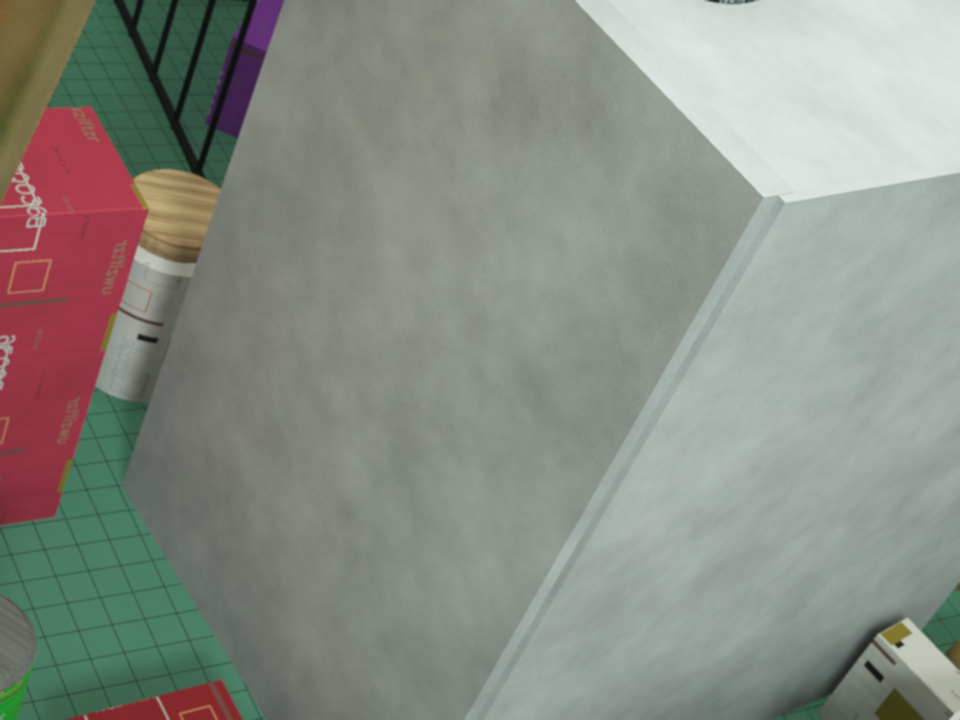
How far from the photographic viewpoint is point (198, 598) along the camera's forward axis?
93.4 cm

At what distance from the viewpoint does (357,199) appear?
770 millimetres

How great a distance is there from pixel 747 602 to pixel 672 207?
0.945ft

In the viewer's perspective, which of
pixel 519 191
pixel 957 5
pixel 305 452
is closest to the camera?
pixel 519 191

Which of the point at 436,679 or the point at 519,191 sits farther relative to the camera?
the point at 436,679

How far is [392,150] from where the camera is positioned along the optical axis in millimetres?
746

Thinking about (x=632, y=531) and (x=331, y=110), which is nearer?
(x=632, y=531)

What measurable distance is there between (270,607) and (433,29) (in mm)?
308

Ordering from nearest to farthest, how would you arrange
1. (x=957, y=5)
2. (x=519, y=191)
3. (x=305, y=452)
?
(x=519, y=191), (x=957, y=5), (x=305, y=452)

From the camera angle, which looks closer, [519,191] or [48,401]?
[519,191]

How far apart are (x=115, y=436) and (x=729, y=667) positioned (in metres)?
0.350

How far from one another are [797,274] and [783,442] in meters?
0.120

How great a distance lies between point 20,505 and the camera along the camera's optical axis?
0.926 meters

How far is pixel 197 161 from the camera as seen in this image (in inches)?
46.99

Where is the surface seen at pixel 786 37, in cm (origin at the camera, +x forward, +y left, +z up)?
(68.8, -11.4, 12.0)

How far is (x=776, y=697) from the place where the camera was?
0.996 meters

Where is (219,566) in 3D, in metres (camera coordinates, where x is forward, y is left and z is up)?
(0.912, 0.128, -0.102)

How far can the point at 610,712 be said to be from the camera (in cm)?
86.1

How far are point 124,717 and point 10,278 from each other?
0.668 ft

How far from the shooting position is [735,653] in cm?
90.3

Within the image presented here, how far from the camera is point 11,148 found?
0.638m

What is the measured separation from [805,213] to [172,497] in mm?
433

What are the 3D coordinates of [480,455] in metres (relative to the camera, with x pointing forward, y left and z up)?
(0.736, 0.000, -0.038)
